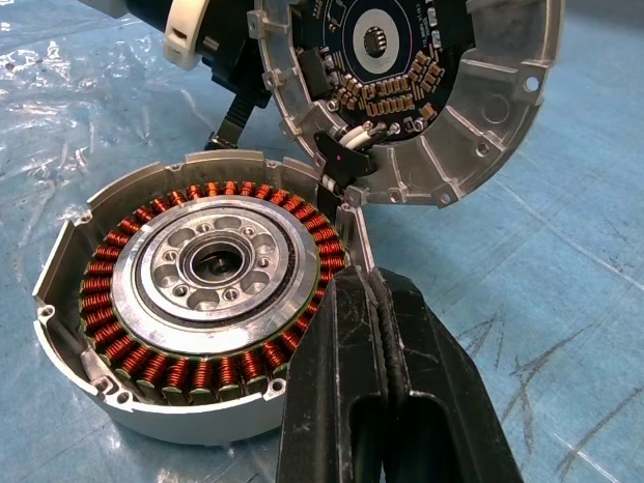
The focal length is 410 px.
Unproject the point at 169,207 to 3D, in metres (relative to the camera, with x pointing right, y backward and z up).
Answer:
(-0.052, -0.140, 0.012)

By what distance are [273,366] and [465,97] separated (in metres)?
0.080

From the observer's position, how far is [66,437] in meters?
0.114

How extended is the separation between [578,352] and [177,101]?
9.01 inches

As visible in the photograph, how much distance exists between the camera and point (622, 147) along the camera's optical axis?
0.697ft

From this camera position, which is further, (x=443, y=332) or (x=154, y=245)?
(x=154, y=245)

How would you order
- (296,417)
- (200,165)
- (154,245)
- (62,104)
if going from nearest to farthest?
(296,417)
(154,245)
(200,165)
(62,104)

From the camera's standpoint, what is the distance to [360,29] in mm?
110

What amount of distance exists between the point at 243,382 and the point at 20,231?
5.04 inches

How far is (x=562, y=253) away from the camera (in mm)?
164

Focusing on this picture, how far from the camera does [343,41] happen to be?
0.115 meters

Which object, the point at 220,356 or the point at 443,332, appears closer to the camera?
the point at 443,332

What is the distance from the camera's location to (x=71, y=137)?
0.209m

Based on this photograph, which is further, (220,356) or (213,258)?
(213,258)

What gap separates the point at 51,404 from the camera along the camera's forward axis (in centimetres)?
12.0

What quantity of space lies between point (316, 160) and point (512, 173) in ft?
0.359

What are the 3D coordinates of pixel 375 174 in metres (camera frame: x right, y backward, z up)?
(0.016, -0.124, 0.020)

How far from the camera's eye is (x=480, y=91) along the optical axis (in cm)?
9.3

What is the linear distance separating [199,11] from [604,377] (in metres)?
0.178

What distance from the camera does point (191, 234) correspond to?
0.131 meters

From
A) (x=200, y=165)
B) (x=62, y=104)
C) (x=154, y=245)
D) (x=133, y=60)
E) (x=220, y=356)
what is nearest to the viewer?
(x=220, y=356)

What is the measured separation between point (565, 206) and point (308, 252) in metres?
0.126

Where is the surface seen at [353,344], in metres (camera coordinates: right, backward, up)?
(0.005, -0.068, -0.017)
